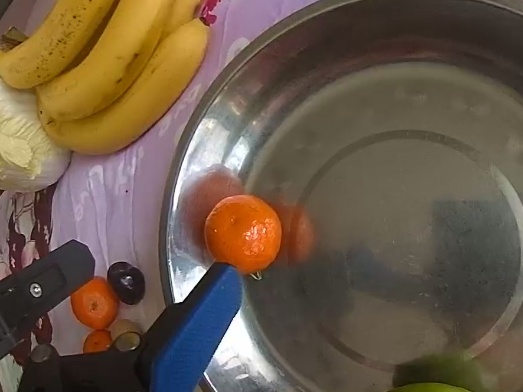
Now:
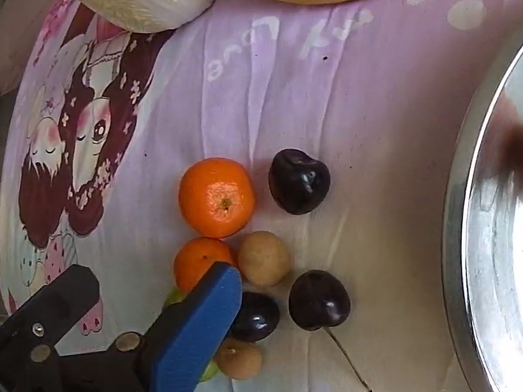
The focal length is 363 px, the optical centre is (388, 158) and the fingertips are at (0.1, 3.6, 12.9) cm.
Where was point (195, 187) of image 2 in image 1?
[77, 298]
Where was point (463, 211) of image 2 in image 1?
[172, 290]
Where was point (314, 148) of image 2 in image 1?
[132, 257]
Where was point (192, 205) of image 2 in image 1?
[79, 310]
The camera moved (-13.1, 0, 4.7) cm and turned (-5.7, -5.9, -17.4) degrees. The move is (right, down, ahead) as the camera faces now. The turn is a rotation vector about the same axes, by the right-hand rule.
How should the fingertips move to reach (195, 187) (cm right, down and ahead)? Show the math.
Match in image 1: (77, 298)
Lens distortion: too large to triangulate
Estimated depth ≈ 15.7 cm
Right of the camera ≈ -9.3 cm
Down from the camera ≈ 1.4 cm
From the fingertips = (right, down, depth) - fingertips = (-9.3, 1.4, 15.7) - (0.1, 3.6, 12.9) = (-9.4, -2.2, 2.8) cm
Between the fingers? no
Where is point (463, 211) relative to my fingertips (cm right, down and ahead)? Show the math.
Match in image 1: (172, 290)
Lens distortion: too large to triangulate
Estimated depth ≈ 12.1 cm
Right of the camera = (x - centre x) × depth / focal length = (463 - 388) × 12.1 / 363 = 2.5 cm
Down from the camera = (y - centre y) × depth / focal length = (211 - 158) × 12.1 / 363 = 1.8 cm
From the fingertips = (right, down, depth) - fingertips = (2.5, 1.8, 12.1) - (0.1, 3.6, 12.9) = (2.4, -1.8, -0.8) cm
Between the fingers? no
